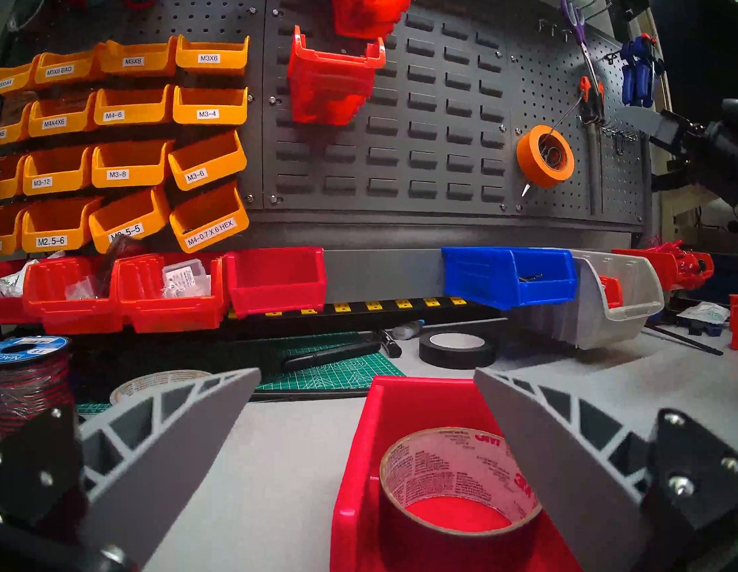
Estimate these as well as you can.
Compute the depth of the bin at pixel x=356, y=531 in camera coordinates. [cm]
roughly 9.7 centimetres
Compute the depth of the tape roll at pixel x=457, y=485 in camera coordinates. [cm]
roughly 18.9 centimetres
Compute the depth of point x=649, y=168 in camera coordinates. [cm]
roughly 73.1 centimetres
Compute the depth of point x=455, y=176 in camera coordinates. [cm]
roughly 57.1 centimetres
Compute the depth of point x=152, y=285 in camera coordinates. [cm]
roughly 33.9 centimetres
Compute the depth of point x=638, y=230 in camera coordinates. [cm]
roughly 75.0 centimetres
